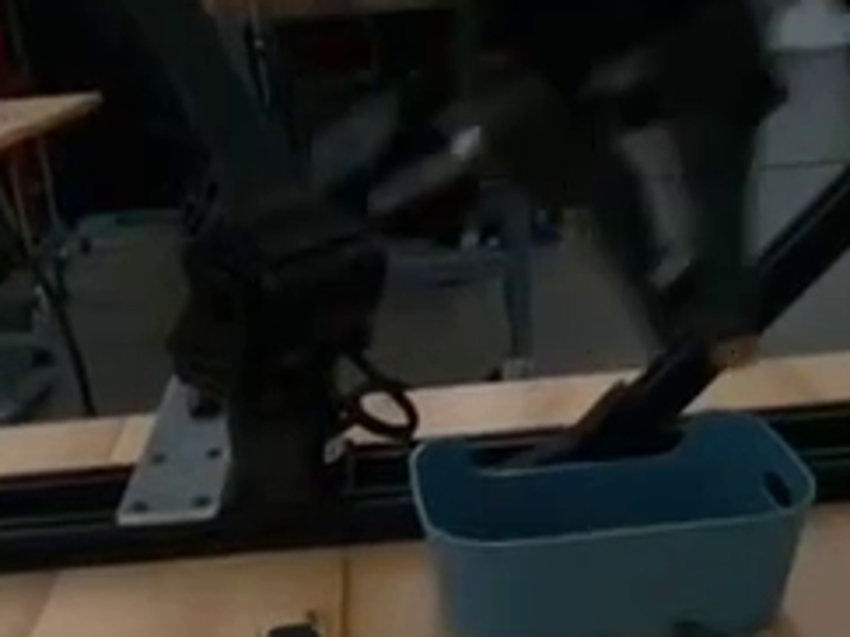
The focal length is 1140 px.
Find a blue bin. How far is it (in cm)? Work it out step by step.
Pixel: (589, 551)
Opposite edges: (434, 553), (803, 517)
Apparent size = √((803 − 434)² + (553 − 517)²) = 371 px
Physical size ≈ 14.2 cm
Depth = focal length × physical size / apparent size = 1140 × 14.2 / 371 = 43.6 cm
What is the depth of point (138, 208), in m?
4.238
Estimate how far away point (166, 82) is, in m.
0.508
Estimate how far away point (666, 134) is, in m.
0.287
